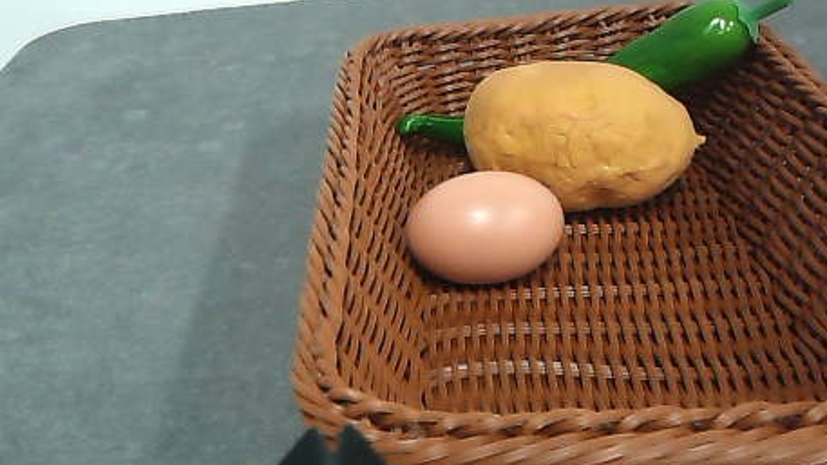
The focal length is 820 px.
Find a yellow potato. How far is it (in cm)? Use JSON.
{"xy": [594, 131], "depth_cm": 32.0}
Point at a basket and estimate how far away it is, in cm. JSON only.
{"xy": [693, 362], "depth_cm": 27.9}
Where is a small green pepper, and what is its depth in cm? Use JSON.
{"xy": [713, 31], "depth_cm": 35.9}
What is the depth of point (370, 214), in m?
0.308
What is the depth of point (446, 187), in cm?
31.5
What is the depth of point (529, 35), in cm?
42.3
